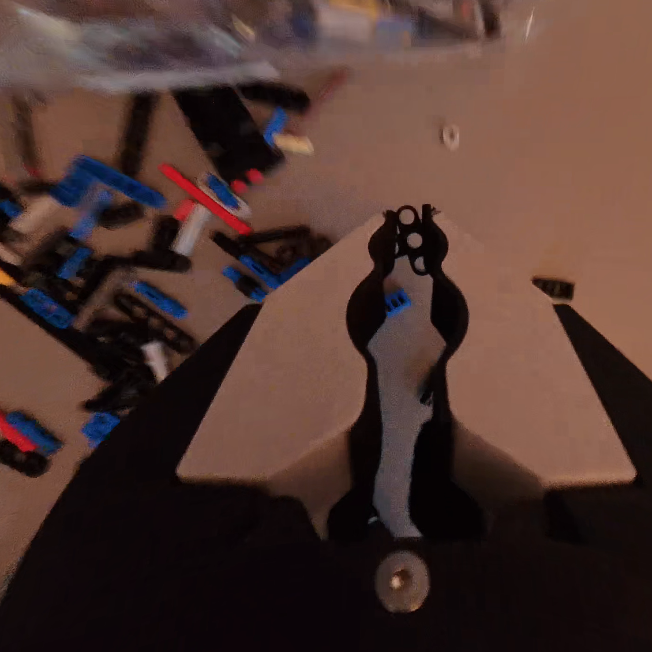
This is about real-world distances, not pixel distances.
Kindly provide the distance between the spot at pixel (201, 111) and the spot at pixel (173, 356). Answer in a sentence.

Measured in 3D, the distance from the spot at pixel (201, 111) to the spot at pixel (173, 356) is 105 mm.

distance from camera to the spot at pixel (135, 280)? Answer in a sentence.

The distance between the lens and the spot at pixel (135, 280) is 215 mm.

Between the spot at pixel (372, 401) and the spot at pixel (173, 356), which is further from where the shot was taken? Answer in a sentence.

Looking at the spot at pixel (173, 356) and the spot at pixel (372, 401), the one further back is the spot at pixel (173, 356).

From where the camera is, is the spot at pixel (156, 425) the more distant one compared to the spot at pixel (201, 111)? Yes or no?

No

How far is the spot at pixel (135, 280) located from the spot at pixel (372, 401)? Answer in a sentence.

The vector from the spot at pixel (135, 280) to the spot at pixel (372, 401) has a length of 166 mm.

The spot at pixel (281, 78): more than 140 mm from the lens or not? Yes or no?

Yes

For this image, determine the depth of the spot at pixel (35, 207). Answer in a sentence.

The scene depth at the spot at pixel (35, 207) is 218 mm.

